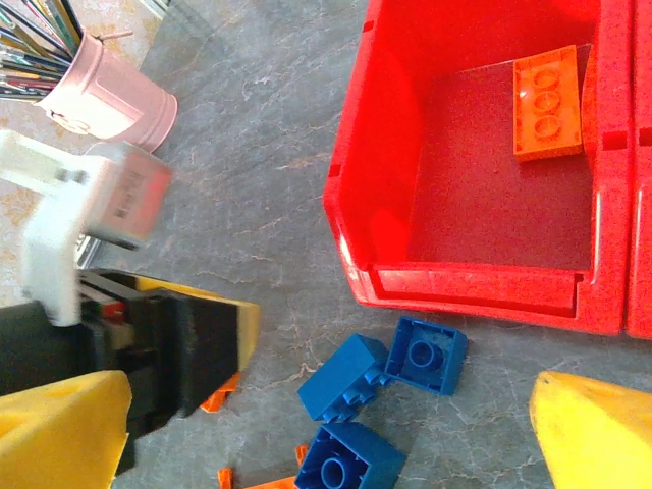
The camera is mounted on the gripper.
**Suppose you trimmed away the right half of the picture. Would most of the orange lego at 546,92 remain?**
no

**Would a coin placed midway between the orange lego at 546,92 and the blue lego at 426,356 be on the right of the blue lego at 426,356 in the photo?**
yes

